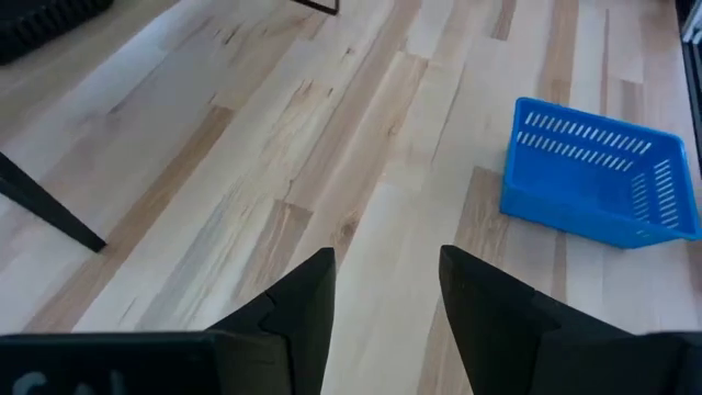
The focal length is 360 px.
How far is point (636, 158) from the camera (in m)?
0.36
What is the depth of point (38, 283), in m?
0.30
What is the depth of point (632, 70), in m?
0.47
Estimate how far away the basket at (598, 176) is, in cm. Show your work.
Real span ≈ 11.9 cm
Edges: (590, 238), (621, 121)
Span in pixels = √((621 - 590)² + (238 - 121)²) = 121 px
Depth = focal length × real span / span in pixels = 360 × 11.9 / 121 = 35.4 cm
